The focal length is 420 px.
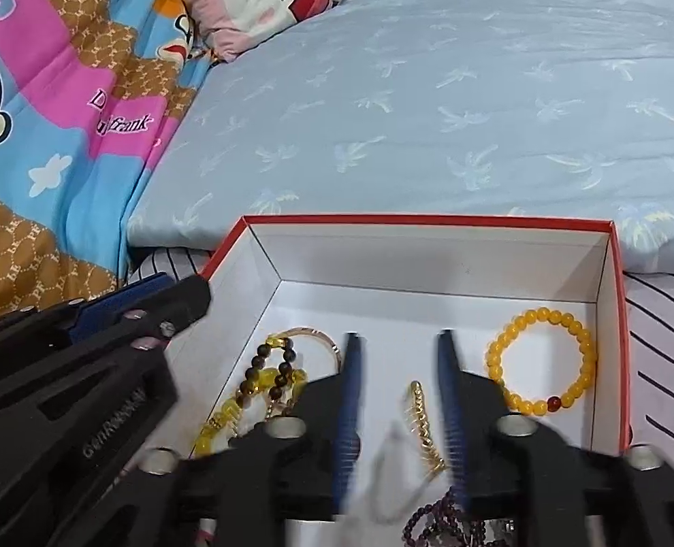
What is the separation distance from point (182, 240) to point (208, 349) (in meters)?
0.14

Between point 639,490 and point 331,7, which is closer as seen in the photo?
point 639,490

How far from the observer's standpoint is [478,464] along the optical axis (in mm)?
71

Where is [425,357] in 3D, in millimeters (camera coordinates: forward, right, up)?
(233, 50, -48)

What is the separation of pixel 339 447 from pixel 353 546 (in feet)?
0.45

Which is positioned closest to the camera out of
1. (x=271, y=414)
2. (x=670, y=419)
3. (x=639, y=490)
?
(x=639, y=490)

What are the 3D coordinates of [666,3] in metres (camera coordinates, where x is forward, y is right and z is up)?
(0.423, 0.524, 0.441)

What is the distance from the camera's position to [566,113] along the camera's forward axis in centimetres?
29.4

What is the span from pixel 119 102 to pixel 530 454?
2.114 feet

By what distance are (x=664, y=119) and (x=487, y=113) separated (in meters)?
0.16

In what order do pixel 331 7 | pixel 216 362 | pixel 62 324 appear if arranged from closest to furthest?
pixel 62 324
pixel 216 362
pixel 331 7

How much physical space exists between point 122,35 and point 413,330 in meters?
0.65

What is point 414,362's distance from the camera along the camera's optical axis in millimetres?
234

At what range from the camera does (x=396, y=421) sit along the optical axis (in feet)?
0.70

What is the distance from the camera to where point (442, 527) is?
16.4cm

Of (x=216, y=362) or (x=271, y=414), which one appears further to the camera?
(x=216, y=362)

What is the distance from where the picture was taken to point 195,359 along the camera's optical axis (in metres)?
0.25

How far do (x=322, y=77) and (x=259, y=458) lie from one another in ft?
1.63

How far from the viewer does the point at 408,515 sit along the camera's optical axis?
177 millimetres

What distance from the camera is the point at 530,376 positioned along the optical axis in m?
0.20

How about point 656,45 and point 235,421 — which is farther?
point 656,45

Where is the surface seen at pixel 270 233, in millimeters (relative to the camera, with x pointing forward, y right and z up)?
(278, -44, 26)

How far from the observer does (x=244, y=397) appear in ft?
0.83
